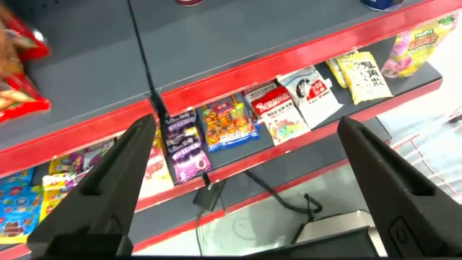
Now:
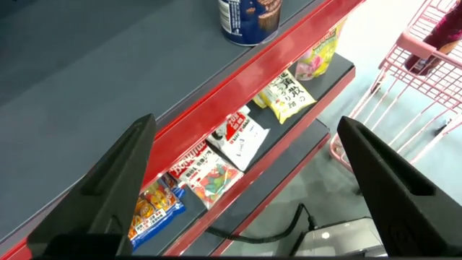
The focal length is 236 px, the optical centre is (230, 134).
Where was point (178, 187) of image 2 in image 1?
[257, 122]
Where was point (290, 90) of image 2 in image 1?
[372, 80]
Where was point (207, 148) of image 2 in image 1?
[290, 100]
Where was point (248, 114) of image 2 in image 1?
[330, 88]
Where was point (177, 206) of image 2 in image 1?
[253, 134]
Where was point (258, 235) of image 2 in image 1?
[291, 202]
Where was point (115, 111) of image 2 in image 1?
[284, 25]
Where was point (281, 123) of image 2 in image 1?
[355, 104]
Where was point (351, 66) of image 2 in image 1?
[439, 77]
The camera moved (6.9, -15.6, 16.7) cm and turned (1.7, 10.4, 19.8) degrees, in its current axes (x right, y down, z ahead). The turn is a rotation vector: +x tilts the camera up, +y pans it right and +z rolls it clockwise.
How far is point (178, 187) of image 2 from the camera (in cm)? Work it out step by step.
In image 1: (257, 122)
Lens distortion: small
Corrected for the turn = (257, 122) rotated by (-1.7, -10.4, -19.8) degrees = (210, 128)
Parallax in y = 128 - 187 = -59 px
Pixels from centre = 128 - 134 = -6 px
Depth = (focal length * move down - pixels from centre * move ahead) / parallax = (236 * (-15.6) - (-6) * 16.7) / (-59) = (-3681.6 - (-100.2)) / (-59) = -3581.4 / (-59) = 60.7 cm
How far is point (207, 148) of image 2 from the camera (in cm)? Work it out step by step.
In image 1: (290, 100)
Lens distortion: small
Corrected for the turn = (290, 100) rotated by (-1.7, -10.4, -19.8) degrees = (233, 97)
Parallax in y = 97 - 148 = -51 px
Pixels from centre = 97 - 134 = -37 px
Depth = (focal length * move down - pixels from centre * move ahead) / parallax = (236 * (-15.6) - (-37) * 16.7) / (-51) = (-3681.6 - (-617.9)) / (-51) = -3063.7 / (-51) = 60.1 cm
